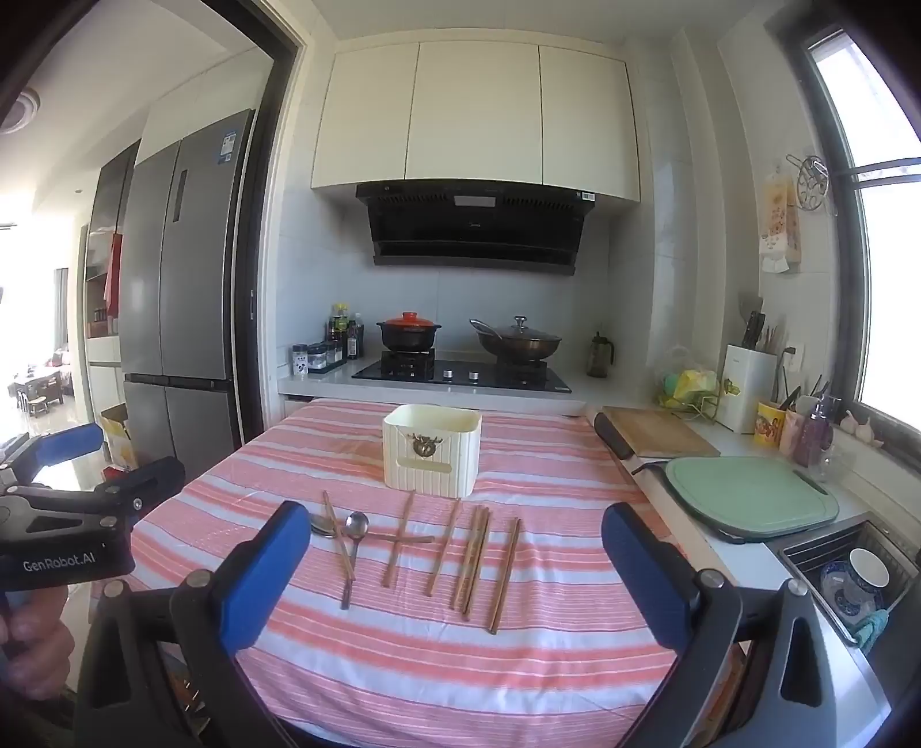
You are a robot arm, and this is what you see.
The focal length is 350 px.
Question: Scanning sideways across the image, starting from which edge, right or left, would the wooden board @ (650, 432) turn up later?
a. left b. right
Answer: a

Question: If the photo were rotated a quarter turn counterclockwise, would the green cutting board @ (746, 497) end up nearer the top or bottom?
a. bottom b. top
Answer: b

